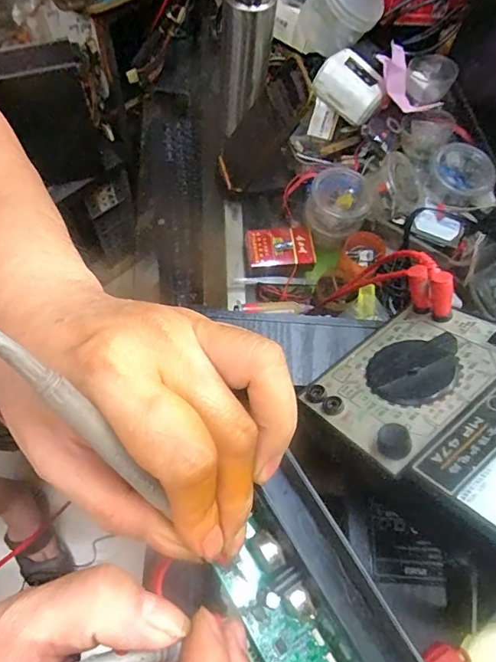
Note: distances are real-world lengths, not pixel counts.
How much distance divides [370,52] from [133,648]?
27.08 inches

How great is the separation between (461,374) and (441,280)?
5.2 centimetres

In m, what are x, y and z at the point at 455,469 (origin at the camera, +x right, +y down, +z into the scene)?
(0.086, 0.058, 0.192)

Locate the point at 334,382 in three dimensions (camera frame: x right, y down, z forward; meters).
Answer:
(0.048, 0.030, 0.260)

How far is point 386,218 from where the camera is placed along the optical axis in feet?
2.029

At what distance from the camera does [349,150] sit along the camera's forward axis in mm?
665

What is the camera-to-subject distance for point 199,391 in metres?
0.166

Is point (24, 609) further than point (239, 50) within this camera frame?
No

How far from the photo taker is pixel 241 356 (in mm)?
172

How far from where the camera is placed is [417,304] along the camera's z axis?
11.02 inches

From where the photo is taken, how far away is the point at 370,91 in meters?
0.607

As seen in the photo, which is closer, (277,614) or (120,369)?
(120,369)

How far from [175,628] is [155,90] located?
100.8 cm

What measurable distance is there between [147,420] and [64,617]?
7.1 cm

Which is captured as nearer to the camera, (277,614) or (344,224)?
(277,614)

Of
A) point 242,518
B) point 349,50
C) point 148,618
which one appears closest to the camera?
point 148,618

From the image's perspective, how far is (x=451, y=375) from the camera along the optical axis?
24.0 cm

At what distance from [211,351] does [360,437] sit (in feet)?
0.315

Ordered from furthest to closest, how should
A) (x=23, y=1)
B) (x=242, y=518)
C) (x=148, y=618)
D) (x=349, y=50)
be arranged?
(x=23, y=1)
(x=349, y=50)
(x=242, y=518)
(x=148, y=618)

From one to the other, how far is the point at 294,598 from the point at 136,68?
1014 millimetres

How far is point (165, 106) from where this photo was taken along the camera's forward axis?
96.6 cm

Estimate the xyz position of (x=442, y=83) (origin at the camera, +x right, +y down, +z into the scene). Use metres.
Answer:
(0.264, -0.333, 0.661)

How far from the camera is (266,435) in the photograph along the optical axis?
172mm
